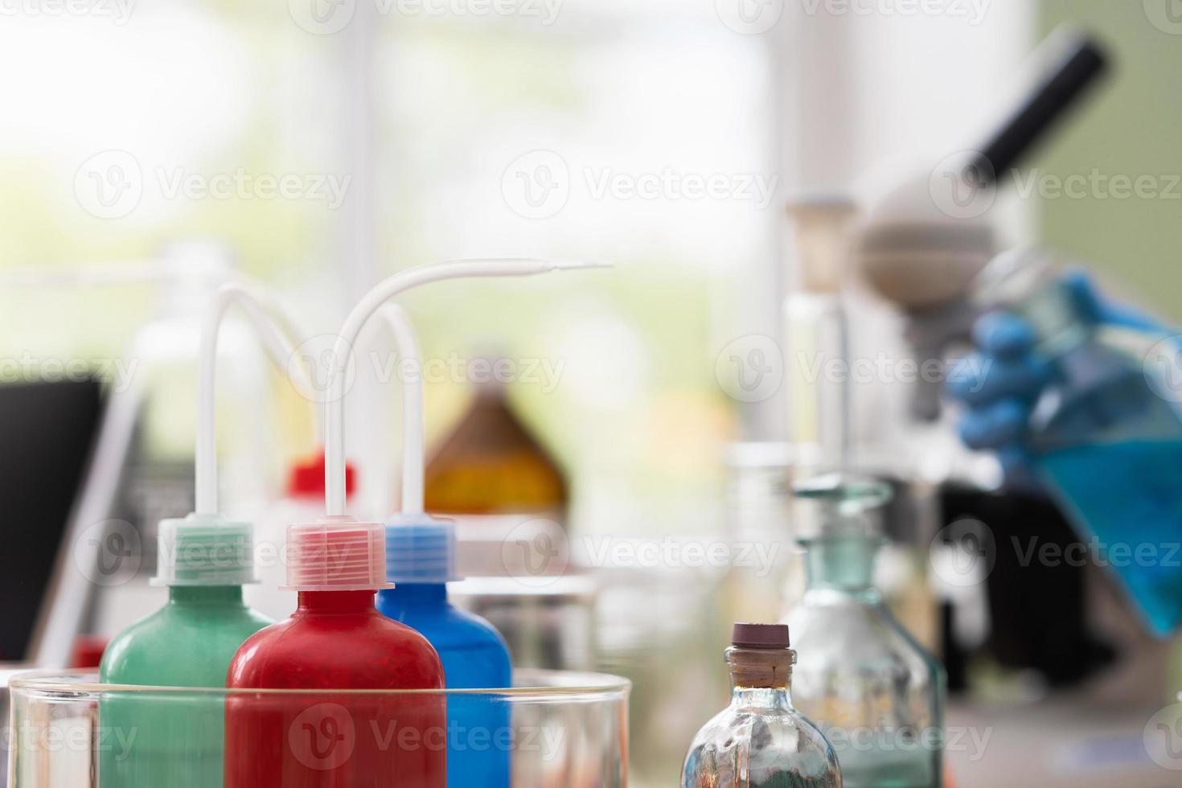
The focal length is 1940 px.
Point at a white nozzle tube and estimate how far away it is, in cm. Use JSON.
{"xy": [376, 305], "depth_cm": 63.2}
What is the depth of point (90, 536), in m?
1.102
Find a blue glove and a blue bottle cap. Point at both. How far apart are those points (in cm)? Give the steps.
Blue glove: pixel (1018, 374), depth ≈ 105.2 cm
Blue bottle cap: pixel (420, 549), depth ≈ 64.4 cm
Difference in the image plane ≈ 29.4 cm
Depth difference = 105.2 - 64.4 = 40.8 cm
Straight-line distance = sqrt(difference in the image plane^2 + depth difference^2) = sqrt(29.4^2 + 40.8^2) = 50.3 cm
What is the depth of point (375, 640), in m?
0.582
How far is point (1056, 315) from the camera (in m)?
1.021
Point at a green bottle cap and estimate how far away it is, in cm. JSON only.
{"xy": [205, 552], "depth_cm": 62.5}
